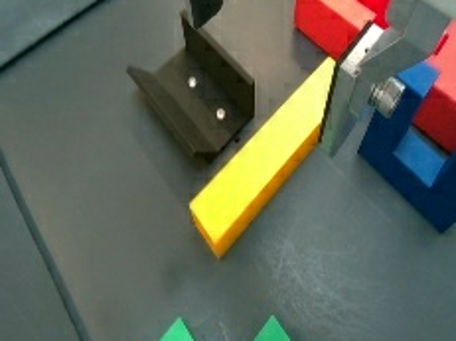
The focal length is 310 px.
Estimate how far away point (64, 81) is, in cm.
39.0
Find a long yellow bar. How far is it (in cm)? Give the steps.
Pixel: (237, 194)
Edge pixels: (251, 138), (291, 172)
Apparent size = sqrt((291 - 251)**2 + (172 - 138)**2) = 52 px
Physical size ~ 5.0 cm
Distance from the camera = focal length * physical size / apparent size = 310 * 5.0 / 52 = 29.8 cm
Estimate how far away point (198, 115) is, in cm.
35.7
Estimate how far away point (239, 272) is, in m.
0.29
